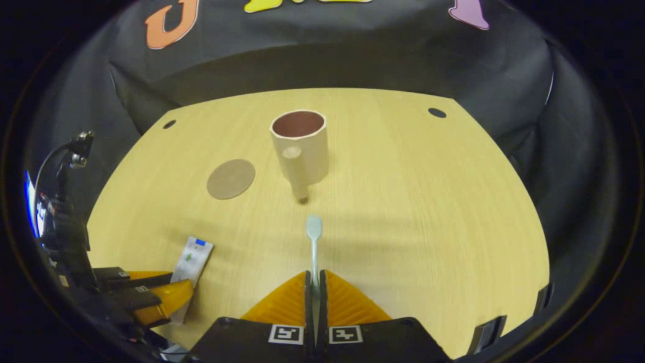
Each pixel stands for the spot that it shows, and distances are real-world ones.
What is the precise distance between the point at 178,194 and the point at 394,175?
39.5cm

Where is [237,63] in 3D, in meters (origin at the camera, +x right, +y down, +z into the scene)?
(-0.260, -0.421, 0.476)

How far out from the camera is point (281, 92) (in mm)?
566

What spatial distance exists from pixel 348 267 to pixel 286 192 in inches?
6.15

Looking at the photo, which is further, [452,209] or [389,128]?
[389,128]

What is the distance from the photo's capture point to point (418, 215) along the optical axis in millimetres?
261

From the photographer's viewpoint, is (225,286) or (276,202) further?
(276,202)

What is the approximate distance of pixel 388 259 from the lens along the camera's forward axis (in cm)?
22.1

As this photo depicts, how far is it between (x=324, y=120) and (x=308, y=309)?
24.2 cm

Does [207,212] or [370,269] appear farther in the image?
[207,212]

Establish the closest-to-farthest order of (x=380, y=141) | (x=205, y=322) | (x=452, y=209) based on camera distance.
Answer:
1. (x=205, y=322)
2. (x=452, y=209)
3. (x=380, y=141)

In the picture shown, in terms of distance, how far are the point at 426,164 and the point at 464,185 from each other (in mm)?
86

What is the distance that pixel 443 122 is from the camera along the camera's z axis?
1.397 ft

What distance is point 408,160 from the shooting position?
33.6cm

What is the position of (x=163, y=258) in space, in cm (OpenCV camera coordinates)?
(-25.5, 13.7, 21.9)

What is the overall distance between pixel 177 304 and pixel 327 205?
0.254 metres

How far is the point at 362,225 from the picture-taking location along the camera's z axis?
25.7 centimetres

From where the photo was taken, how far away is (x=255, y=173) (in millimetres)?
332

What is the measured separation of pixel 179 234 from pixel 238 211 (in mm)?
117

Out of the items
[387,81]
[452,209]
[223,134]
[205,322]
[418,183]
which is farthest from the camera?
[387,81]

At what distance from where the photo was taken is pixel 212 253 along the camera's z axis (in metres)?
0.232

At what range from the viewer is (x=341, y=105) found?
48.3 centimetres

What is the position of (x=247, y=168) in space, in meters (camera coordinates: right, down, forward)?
(-0.135, -0.028, 0.342)
